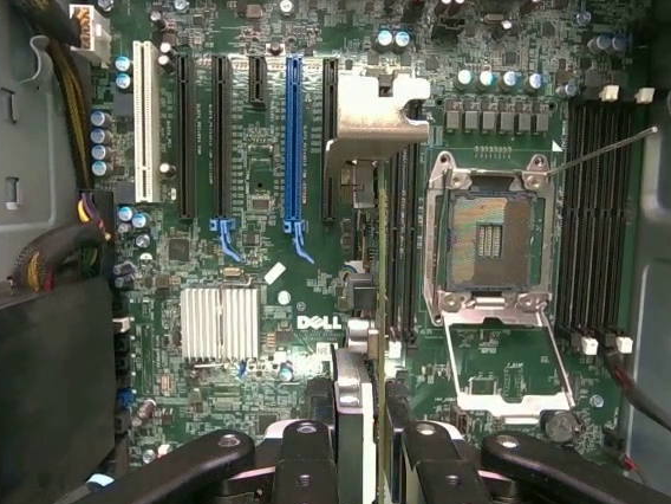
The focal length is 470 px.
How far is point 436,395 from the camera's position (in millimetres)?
285

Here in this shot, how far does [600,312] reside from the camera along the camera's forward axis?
0.283 metres

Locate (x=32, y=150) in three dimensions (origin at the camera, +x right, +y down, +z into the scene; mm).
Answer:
(-146, -49, 220)

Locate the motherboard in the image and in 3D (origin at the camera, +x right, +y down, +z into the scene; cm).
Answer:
[251, 270], at (-5.0, 1.1, 27.3)

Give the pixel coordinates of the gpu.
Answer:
(362,175)

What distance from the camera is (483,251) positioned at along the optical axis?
0.907ft

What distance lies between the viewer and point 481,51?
10.51 inches

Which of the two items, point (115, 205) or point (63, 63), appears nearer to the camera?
point (63, 63)

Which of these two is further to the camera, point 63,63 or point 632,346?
point 632,346

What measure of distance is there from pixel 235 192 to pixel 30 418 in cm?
14.7

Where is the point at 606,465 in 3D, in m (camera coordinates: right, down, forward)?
(0.172, 0.135, 0.293)

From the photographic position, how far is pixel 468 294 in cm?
27.8

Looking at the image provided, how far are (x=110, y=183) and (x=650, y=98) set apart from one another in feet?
1.001

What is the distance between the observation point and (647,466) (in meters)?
0.271

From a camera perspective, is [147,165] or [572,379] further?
[572,379]

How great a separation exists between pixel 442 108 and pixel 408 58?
0.113ft

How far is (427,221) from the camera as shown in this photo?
0.895 feet

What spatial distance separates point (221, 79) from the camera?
25.9 centimetres

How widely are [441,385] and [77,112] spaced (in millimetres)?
260
